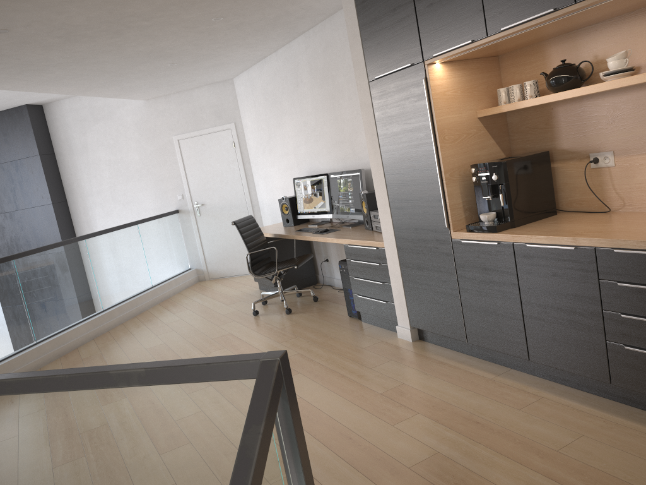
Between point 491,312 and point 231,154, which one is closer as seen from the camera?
point 491,312

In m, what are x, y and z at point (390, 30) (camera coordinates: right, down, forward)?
(0.43, -1.34, 3.54)

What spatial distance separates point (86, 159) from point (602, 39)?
7.43m

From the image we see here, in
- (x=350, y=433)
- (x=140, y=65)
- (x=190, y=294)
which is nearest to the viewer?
(x=350, y=433)

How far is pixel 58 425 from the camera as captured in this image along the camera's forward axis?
1626mm

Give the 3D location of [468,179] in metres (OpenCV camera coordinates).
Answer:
(0.92, -0.40, 3.52)

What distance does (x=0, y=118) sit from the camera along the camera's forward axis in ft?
27.3

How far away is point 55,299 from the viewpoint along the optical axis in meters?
5.75

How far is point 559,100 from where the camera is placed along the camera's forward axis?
299cm

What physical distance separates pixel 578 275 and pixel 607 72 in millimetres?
1000

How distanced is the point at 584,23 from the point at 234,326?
3924mm

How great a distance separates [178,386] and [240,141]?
650cm

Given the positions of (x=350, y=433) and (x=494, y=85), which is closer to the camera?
(x=350, y=433)

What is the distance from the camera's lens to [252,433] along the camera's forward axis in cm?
122

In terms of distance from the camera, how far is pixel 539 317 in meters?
3.03

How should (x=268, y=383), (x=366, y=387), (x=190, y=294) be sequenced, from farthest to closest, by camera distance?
1. (x=190, y=294)
2. (x=366, y=387)
3. (x=268, y=383)

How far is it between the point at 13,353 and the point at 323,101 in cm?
380

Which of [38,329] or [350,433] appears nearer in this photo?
[350,433]

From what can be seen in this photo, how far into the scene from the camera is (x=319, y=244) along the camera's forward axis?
21.2 ft

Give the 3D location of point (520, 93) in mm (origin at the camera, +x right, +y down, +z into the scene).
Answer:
(1179, -885, 3334)

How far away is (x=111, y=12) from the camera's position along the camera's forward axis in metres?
3.89

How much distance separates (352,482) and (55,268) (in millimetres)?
4457

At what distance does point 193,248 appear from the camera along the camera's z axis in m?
8.21
